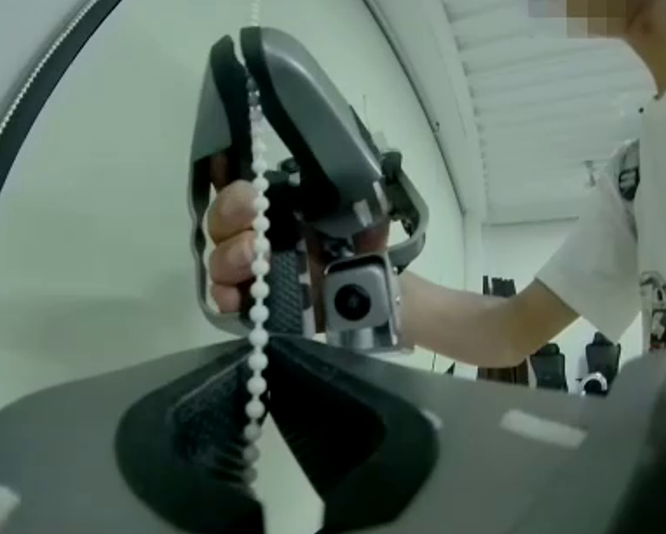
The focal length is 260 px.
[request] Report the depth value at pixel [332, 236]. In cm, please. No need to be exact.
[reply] 15 cm
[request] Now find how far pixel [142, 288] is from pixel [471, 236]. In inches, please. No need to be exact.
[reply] 123 in
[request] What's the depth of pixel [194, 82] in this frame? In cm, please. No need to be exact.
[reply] 22 cm
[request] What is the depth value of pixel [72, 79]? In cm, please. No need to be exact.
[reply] 12 cm
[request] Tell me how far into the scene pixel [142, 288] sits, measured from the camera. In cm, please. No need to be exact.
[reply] 20 cm
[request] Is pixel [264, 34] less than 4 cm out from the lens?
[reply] no
